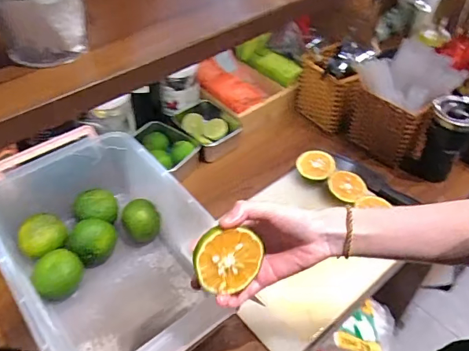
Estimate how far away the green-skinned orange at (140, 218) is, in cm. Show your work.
Opposite edges: (140, 198), (140, 244)
True span ~ 7.7 cm
Apparent span = 244 - 198 = 46 px
Focal length ~ 420 px
Distance = focal length * true span / apparent span = 420 * 7.7 / 46 = 70.3 cm
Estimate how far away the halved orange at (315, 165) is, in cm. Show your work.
Opposite edges: (295, 165), (336, 165)
True span ~ 7.9 cm
Apparent span = 336 - 295 = 41 px
Distance = focal length * true span / apparent span = 420 * 7.9 / 41 = 80.9 cm
